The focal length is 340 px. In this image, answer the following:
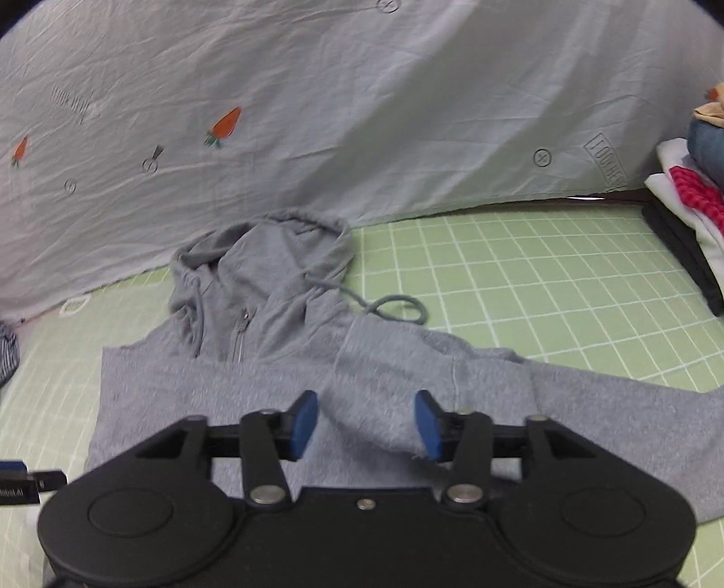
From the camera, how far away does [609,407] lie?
207mm

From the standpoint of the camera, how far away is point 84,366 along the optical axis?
320mm

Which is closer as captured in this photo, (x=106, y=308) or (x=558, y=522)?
(x=558, y=522)

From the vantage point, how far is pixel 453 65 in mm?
319

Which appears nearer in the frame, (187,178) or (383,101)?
(383,101)

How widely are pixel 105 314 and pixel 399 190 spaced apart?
1.555ft

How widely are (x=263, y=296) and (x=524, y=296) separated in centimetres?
27.4

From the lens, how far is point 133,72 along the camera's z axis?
301 millimetres

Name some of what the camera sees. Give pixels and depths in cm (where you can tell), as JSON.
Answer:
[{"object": "string", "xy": [394, 307]}, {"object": "hood", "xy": [272, 253], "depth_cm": 39.0}, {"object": "grey hoodie", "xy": [281, 389], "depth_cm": 25.7}, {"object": "sleeve", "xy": [634, 430], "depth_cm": 19.0}]

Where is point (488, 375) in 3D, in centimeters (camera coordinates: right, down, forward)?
(8.8, 4.5, 23.7)

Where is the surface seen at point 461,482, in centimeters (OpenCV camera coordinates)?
(1.8, 3.3, 5.9)

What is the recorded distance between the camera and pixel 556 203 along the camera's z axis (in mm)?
459

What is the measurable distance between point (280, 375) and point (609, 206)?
557 mm

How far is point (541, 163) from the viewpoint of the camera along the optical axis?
392mm

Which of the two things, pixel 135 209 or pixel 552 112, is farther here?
pixel 135 209

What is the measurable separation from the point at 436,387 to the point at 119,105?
1.882 feet

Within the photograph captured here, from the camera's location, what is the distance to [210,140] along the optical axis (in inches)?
15.68

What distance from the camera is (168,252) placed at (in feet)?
1.576
